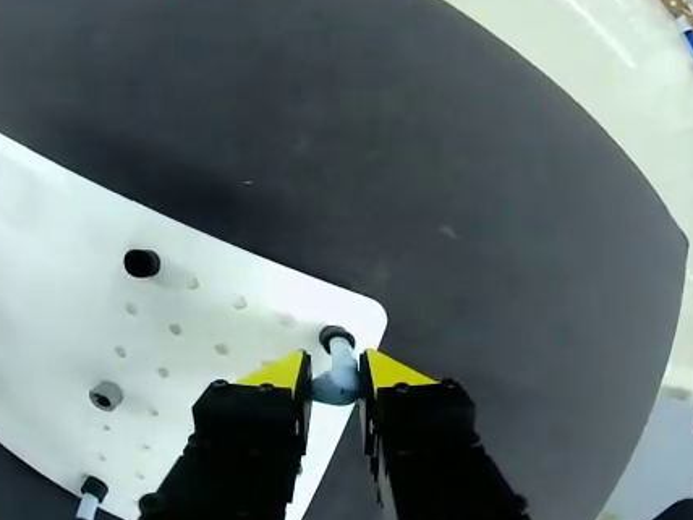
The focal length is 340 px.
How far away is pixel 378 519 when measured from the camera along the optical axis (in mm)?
148

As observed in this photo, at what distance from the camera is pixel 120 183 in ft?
0.385

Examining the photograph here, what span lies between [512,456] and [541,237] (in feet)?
0.447

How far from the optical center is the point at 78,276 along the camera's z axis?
0.361ft

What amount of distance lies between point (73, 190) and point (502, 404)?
0.776 feet

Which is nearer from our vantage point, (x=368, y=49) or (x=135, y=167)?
(x=135, y=167)

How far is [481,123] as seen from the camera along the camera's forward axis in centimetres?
16.2

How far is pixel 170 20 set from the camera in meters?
0.120

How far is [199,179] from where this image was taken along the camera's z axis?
0.416ft

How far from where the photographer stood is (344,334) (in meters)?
0.133

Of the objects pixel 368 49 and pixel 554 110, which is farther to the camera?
pixel 554 110

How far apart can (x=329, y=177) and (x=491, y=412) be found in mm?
150

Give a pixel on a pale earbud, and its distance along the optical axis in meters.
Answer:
[335, 347], 0.112 meters

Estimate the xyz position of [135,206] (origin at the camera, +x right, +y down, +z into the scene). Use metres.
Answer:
(-0.084, -0.020, 0.117)

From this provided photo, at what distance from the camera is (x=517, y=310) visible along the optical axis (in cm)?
16.8

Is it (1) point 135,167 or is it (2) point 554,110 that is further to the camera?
(2) point 554,110

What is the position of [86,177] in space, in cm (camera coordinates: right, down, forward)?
(-11.1, -3.3, 11.3)

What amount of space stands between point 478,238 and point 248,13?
0.160 m
